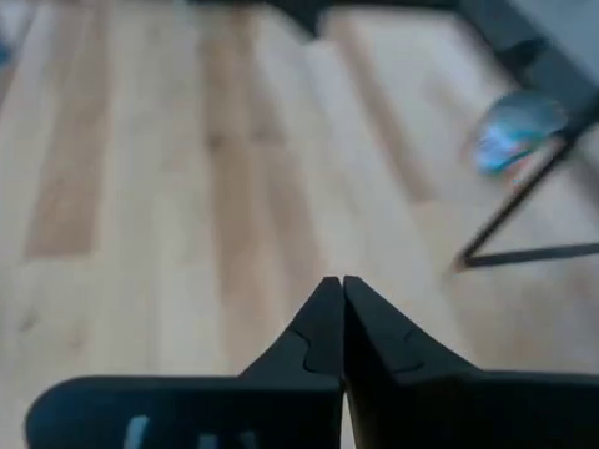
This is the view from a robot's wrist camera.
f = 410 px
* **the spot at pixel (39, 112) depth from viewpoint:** 364 millimeters.
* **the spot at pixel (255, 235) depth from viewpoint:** 322 millimeters.
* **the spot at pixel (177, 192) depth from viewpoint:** 335 millimeters.
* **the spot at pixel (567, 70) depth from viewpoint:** 559 millimeters.
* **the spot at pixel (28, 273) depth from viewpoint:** 271 millimeters.
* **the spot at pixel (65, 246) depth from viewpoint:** 288 millimeters.
